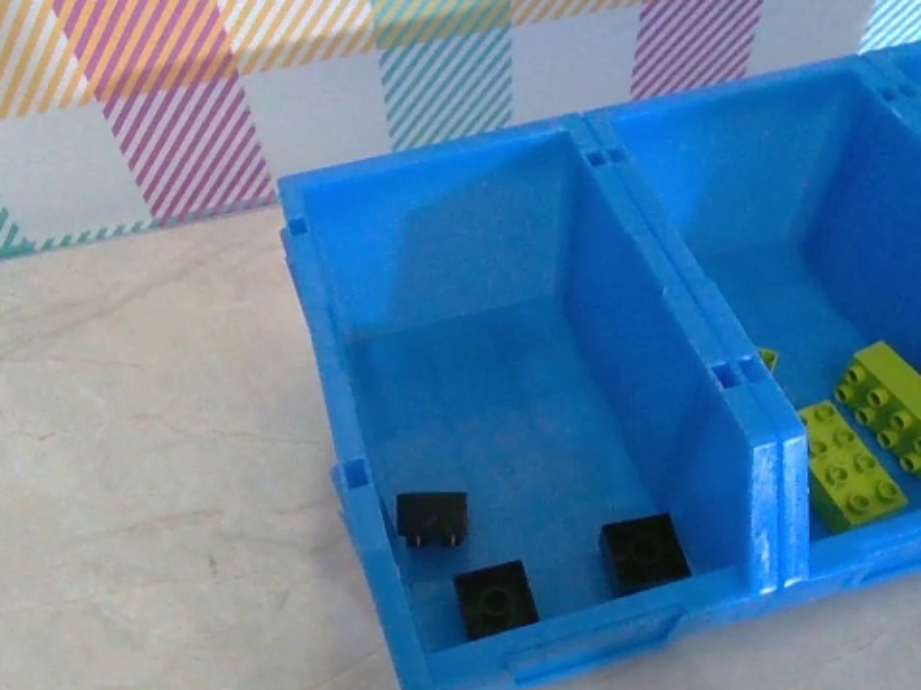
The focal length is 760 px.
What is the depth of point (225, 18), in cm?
42.9
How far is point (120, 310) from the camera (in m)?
0.468
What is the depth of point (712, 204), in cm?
42.7
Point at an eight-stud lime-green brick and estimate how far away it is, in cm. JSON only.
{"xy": [914, 419], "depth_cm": 36.0}
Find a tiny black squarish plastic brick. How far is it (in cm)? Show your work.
Position in the image: (495, 594)
Edges: (460, 609), (530, 589)
Size in pixels = sqrt((530 - 460)^2 + (609 - 589)^2) = 73 px
True size ≈ 3.2 cm
Distance = focal length * true size / size in pixels = 760 * 3.2 / 73 = 33.3 cm
